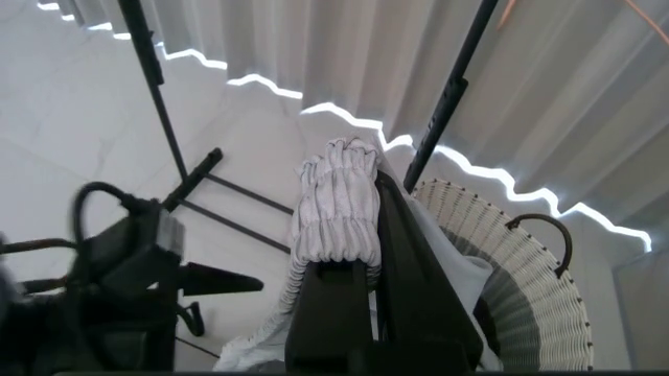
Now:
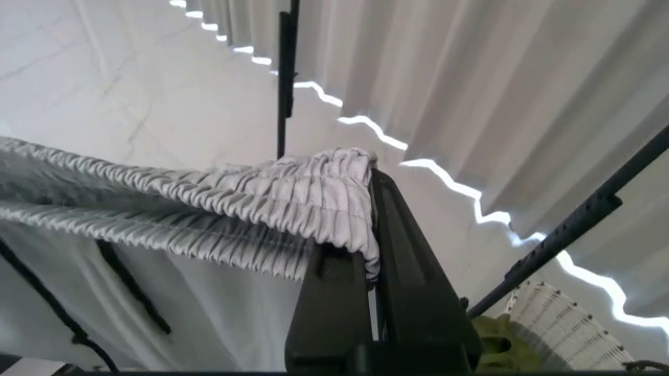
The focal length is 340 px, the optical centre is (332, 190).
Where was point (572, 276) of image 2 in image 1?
[471, 174]
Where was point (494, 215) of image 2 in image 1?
[398, 140]
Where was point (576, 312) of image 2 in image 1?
[466, 196]
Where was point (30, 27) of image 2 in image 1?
out of view
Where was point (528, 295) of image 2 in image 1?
[427, 194]
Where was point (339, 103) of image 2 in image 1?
[225, 67]
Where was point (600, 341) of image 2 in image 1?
[487, 213]
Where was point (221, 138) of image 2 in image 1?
[102, 130]
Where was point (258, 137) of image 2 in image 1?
[145, 119]
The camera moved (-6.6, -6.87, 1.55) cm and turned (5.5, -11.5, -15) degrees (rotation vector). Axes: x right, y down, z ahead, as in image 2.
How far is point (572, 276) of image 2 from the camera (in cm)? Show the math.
Same point in image 1: (471, 174)
Lens distortion: small
With the camera's turn undone = (471, 174) rotated by (-5.5, 11.5, 15) degrees = (554, 257)
Parallax in y = 257 - 276 = -19 px
Pixels from centre = 257 - 190 = 67 px
Depth = (focal length * move down - pixels from centre * move ahead) / parallax = (340 * (-6.87) - 67 * 1.55) / (-19) = (-2335.8 - 103.85) / (-19) = -2439.65 / (-19) = 128.4 cm
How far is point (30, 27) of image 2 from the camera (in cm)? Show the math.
Same point in image 1: out of view, so can't triangulate
Depth by eye ≈ 187.4 cm
